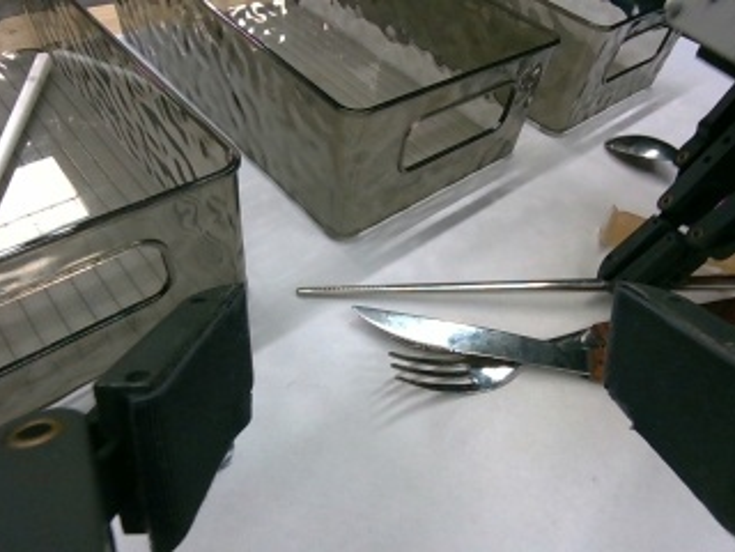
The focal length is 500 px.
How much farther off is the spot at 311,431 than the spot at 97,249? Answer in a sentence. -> The spot at 311,431 sits 3.8 cm further back.
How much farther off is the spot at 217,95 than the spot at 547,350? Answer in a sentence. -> The spot at 217,95 sits 6.9 cm further back.
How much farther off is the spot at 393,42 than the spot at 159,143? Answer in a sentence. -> The spot at 393,42 sits 13.7 cm further back.
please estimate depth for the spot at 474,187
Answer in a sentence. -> It's about 29.8 cm away.
